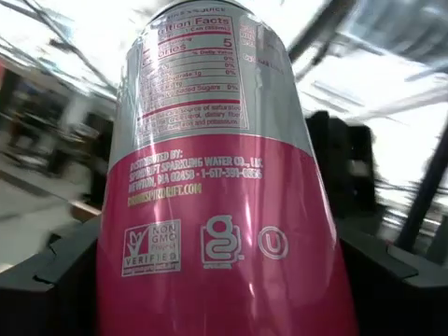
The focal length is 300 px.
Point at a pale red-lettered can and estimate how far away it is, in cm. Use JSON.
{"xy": [220, 262], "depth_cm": 6.1}
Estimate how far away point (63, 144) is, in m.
5.26
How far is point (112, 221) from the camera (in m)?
0.08
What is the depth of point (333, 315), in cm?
6.3
